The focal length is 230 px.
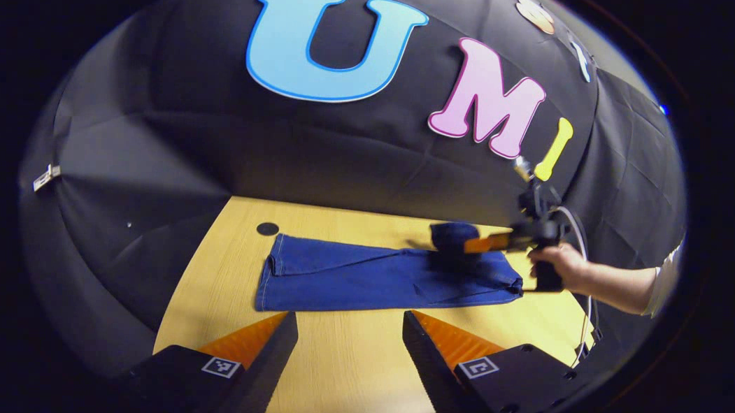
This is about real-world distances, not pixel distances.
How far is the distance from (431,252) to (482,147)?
329 mm

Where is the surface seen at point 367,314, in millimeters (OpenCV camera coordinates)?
(3, 208, 339)

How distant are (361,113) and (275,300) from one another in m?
0.419

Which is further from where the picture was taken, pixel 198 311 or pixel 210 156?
pixel 210 156

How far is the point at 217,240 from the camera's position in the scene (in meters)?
0.396

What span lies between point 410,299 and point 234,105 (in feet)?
1.763

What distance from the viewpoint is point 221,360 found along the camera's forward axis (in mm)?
61

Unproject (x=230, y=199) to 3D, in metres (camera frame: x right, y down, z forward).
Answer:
(-0.373, -0.025, 0.529)

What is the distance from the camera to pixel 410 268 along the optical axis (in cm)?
47.0

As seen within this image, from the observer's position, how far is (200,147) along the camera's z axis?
36.2 cm

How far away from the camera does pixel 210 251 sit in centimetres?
36.5

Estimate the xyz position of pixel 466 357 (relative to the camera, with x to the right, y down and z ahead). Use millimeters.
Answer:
(50, 82, 77)

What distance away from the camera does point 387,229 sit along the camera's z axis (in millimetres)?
590

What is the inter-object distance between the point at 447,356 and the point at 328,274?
1.124 feet

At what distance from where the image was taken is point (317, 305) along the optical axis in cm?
33.0

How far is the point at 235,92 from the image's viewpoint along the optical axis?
30.6 cm

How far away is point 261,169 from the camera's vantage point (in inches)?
18.59

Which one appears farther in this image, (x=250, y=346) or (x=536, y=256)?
(x=536, y=256)

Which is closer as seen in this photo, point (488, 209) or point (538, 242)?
point (538, 242)

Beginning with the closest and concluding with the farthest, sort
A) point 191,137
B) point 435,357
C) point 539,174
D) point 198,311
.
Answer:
point 435,357, point 198,311, point 191,137, point 539,174

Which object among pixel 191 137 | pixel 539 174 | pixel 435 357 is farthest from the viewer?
pixel 539 174

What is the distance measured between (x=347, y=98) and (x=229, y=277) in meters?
0.429

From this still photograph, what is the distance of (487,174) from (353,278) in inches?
18.59
